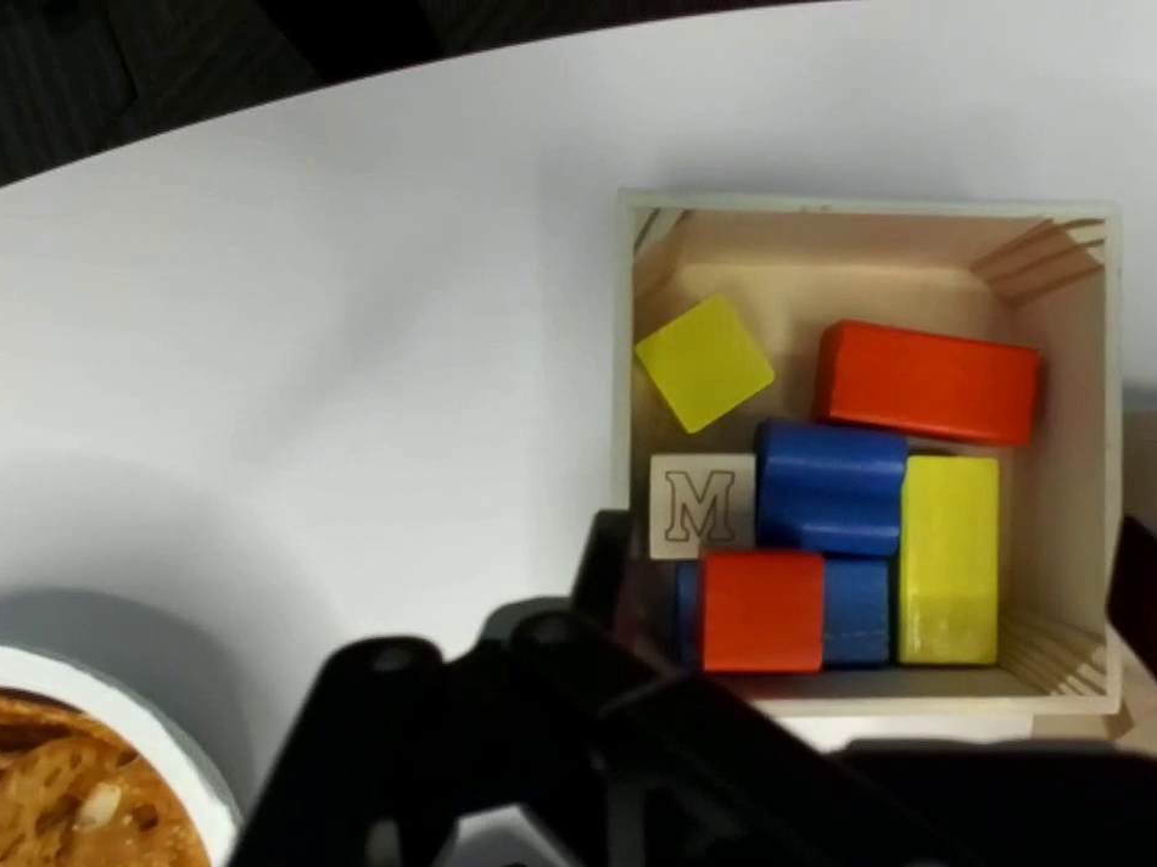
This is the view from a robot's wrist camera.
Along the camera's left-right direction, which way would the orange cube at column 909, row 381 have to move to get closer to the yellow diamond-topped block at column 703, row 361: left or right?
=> Left
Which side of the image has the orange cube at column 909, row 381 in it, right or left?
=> Right
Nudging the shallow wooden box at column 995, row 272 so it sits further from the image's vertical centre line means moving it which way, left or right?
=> Right
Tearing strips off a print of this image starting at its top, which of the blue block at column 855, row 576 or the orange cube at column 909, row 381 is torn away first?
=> The orange cube
